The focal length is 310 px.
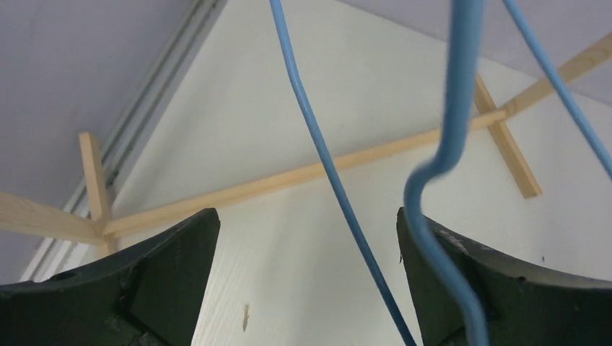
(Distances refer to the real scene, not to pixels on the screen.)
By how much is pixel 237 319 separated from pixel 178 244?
1.030 feet

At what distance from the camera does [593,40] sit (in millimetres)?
481

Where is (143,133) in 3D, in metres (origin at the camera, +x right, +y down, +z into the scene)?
(-0.235, -0.057, 0.435)

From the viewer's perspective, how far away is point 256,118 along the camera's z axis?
457 mm

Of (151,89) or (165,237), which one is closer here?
(165,237)

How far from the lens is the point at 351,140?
469 mm

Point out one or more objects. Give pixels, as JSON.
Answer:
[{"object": "thin hanger wire", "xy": [328, 173]}]

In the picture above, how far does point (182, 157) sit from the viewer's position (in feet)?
1.391

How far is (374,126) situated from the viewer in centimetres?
48.3

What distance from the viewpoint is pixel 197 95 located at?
0.455 m

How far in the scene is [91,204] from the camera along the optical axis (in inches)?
14.52

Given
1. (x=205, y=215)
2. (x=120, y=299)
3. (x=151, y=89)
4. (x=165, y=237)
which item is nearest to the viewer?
(x=120, y=299)

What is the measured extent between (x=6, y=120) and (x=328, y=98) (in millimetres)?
379

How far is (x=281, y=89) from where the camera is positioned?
47.8 cm

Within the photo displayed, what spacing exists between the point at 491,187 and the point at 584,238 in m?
0.164

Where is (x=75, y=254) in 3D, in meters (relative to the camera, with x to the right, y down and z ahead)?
(-0.287, 0.099, 0.376)

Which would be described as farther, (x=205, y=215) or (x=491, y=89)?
(x=491, y=89)

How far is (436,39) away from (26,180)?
63.7cm
